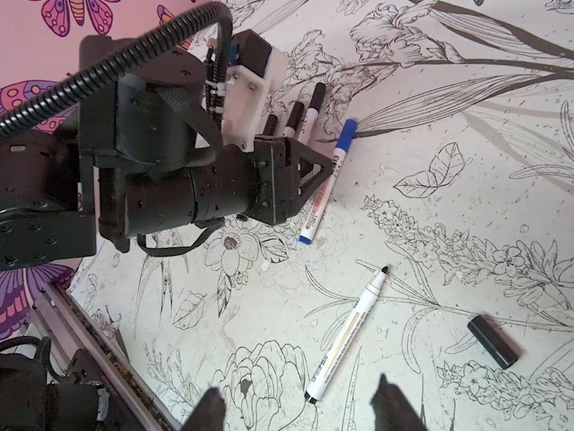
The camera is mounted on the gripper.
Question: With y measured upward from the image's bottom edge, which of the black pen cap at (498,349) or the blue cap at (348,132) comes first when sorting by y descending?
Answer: the blue cap

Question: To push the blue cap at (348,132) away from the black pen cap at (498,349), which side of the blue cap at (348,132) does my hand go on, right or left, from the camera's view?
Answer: right

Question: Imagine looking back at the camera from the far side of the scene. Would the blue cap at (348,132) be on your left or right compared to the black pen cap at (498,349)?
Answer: right

